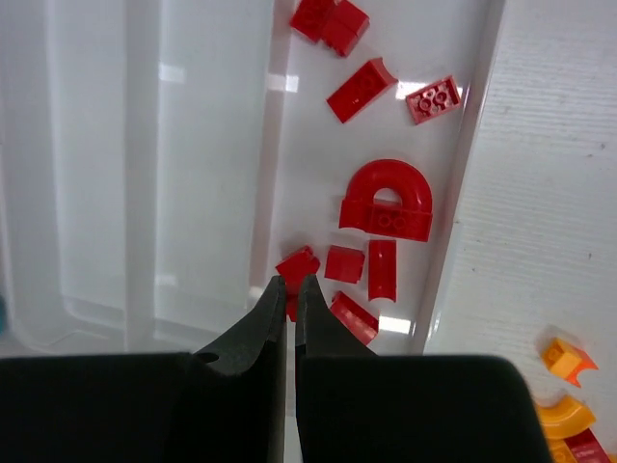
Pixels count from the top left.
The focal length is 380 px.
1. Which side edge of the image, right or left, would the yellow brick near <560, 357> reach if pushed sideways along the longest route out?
left
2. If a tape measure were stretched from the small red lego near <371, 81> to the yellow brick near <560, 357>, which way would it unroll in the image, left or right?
right
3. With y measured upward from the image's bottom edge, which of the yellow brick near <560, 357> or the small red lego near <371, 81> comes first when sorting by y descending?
the small red lego
